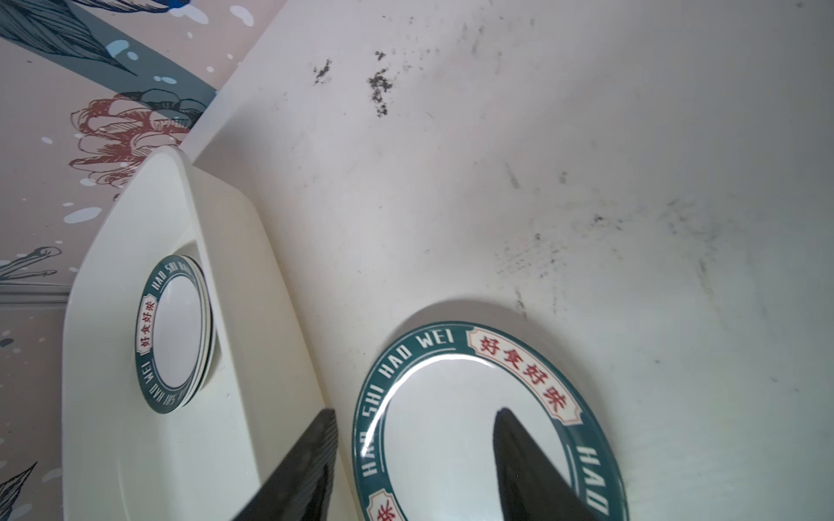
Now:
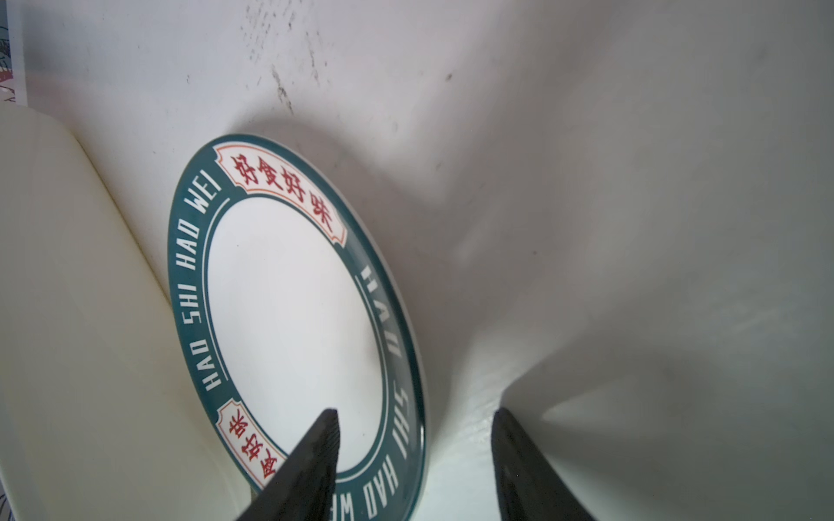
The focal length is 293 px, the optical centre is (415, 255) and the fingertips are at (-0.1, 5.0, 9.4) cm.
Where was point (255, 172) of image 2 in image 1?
[498, 350]
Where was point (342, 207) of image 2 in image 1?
[586, 409]
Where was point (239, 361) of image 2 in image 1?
[403, 460]
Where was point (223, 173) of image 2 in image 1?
[464, 337]
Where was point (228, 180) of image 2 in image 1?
[465, 341]
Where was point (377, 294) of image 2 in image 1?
[592, 466]
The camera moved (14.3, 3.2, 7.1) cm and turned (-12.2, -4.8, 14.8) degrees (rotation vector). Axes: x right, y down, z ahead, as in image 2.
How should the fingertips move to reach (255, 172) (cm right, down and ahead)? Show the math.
Same point in image 1: (498, 350)
Lens distortion: small
Corrected for the turn = (498, 350) rotated by (12.2, 4.8, -14.8) degrees = (535, 260)
Parallax in x = 535 - 255 = 280 px
Pixels from centre = 535 - 415 = 120 px
Depth = (focal length * move right - pixels from centre * move ahead) / parallax = (293 * 14.3 - 120 * 7.1) / 280 = (4189.9 - 852) / 280 = 3337.9 / 280 = 11.9 cm
Right of the camera: about -6.5 cm
Down from the camera: about -3.2 cm
Offset = (right, down, depth) - fingertips = (-6.5, -3.2, 11.9) - (-0.1, 5.0, 9.4) = (-6.4, -8.2, 2.5) cm
Between the fingers? no
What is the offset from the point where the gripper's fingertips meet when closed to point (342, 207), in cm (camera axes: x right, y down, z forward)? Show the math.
Same point in image 1: (586, 409)
Lens distortion: small
Corrected for the turn = (586, 409) rotated by (12.2, 4.8, -14.8) degrees = (633, 294)
Parallax in x = 633 - 342 = 291 px
Pixels from centre = 633 - 415 = 218 px
Depth = (focal length * move right - pixels from centre * move ahead) / parallax = (293 * 14.3 - 218 * 7.1) / 291 = (4189.9 - 1547.8) / 291 = 2642.1 / 291 = 9.1 cm
Right of the camera = (x - centre x) * depth / focal length = (342 - 415) * 9.1 / 293 = -2.3 cm
Down from the camera = (y - centre y) * depth / focal length = (207 - 255) * 9.1 / 293 = -1.5 cm
Offset = (right, down, depth) - fingertips = (-2.3, -1.5, 9.1) - (-0.1, 5.0, 9.4) = (-2.2, -6.5, -0.3) cm
Between the fingers? no
